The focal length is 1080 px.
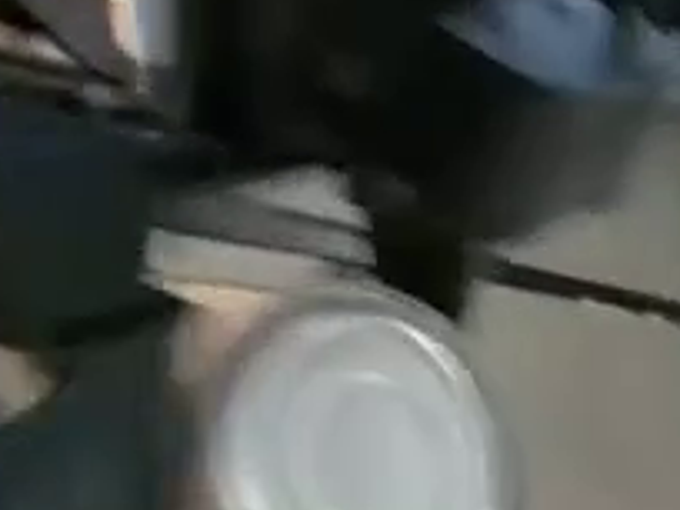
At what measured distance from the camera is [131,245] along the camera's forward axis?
0.630ft

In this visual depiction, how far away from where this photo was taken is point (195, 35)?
21.7 cm

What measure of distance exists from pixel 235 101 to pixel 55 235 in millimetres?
54

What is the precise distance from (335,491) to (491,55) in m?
0.12

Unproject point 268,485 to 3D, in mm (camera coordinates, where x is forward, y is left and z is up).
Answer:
(251, 16, -53)

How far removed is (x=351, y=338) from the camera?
0.888 ft

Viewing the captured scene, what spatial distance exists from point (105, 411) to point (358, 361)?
0.605ft

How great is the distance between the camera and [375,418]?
0.27 meters

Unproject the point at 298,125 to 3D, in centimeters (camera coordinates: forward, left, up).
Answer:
(21.6, 0.8, 2.6)

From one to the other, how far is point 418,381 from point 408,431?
1.3 centimetres

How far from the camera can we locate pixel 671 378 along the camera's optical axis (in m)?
2.50

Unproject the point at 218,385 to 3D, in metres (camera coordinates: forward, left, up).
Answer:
(0.256, 0.028, -0.030)

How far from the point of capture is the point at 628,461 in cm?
221.6

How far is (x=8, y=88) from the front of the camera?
555 mm

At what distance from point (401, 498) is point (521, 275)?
2.13 meters

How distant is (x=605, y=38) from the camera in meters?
0.20

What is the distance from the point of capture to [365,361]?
0.27 meters
